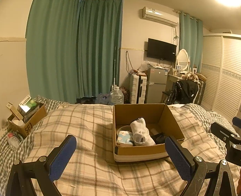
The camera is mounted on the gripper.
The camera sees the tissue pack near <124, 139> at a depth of 32.0 cm.
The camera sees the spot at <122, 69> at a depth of 229.2 cm.
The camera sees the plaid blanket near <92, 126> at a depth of 39.1 cm.
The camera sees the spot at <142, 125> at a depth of 35.5 cm.
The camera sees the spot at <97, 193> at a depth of 16.2 cm.
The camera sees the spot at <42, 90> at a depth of 90.7 cm.
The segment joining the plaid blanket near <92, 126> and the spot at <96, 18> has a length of 238.4 cm.
